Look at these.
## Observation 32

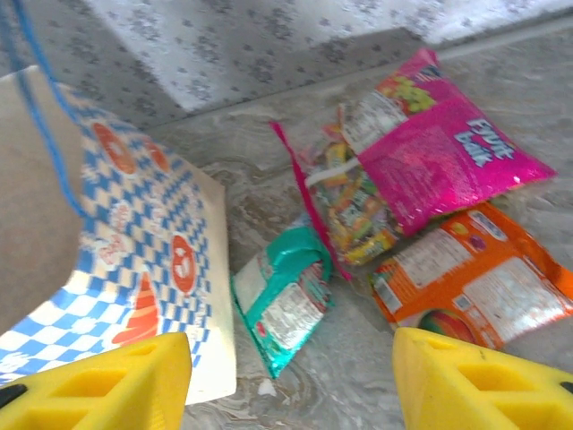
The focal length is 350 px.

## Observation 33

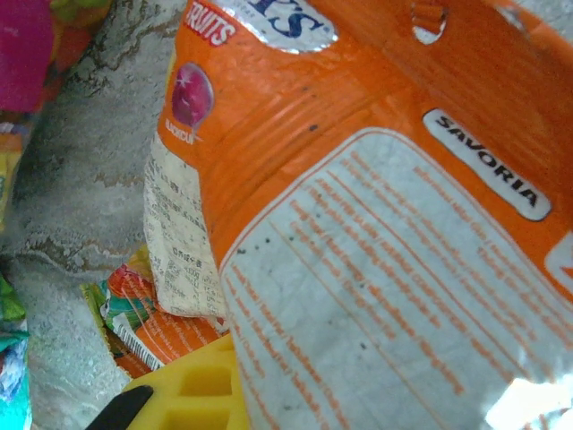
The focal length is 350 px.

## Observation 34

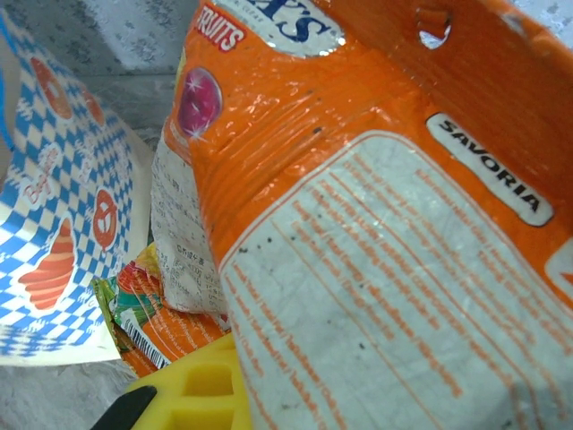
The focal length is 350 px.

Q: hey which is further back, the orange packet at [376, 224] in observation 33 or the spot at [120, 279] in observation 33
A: That's the spot at [120, 279] in observation 33.
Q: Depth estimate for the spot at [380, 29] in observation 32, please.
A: 46.6cm from the camera.
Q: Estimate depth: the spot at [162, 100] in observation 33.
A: 12.9cm, roughly.
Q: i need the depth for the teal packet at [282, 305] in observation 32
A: Depth: 36.6cm.
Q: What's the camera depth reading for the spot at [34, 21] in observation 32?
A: Maybe 47.4cm.
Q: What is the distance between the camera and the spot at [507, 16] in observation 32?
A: That's 44.3cm.
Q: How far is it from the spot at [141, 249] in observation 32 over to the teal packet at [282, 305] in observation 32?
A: Estimated: 16.9cm.
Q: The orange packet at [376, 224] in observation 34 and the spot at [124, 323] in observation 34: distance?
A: I'd say 10.2cm.
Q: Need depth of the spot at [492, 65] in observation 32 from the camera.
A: 43.2cm or so.
